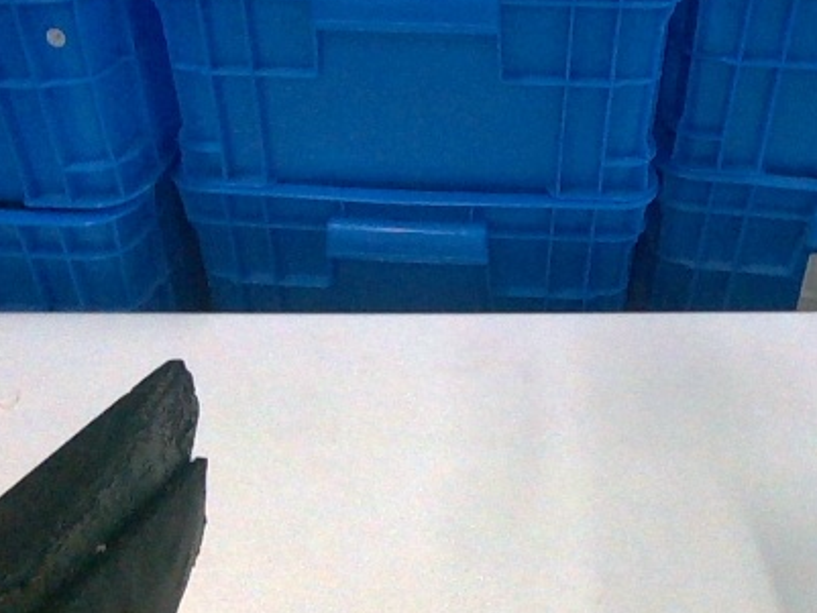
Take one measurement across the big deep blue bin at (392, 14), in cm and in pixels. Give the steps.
True size ≈ 28.7 cm
Edge pixels: (161, 12), (668, 17)
Apparent size = √((668 - 161)² + (17 - 12)²) = 507 px
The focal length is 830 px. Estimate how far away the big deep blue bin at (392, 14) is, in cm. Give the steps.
Depth = focal length · true size / apparent size = 830 · 28.7 / 507 = 47.0 cm
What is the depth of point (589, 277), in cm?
55.2
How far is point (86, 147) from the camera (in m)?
0.477
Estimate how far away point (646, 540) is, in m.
0.368
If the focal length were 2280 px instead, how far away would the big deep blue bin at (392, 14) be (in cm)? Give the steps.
Depth = focal length · true size / apparent size = 2280 · 28.7 / 507 = 129.1 cm
